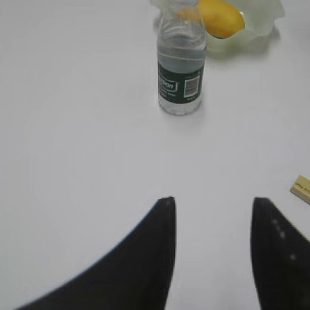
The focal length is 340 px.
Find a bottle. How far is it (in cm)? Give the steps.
Position in the image: (181, 54)
Endpoints: (156, 46), (206, 46)
Apparent span = 206 - 156 = 50 px
Physical span ≈ 5.6 cm
Depth = focal length × physical span / apparent span = 340 × 5.6 / 50 = 38.1 cm
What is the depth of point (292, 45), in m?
0.591
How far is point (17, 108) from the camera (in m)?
0.443
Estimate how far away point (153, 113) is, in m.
0.460
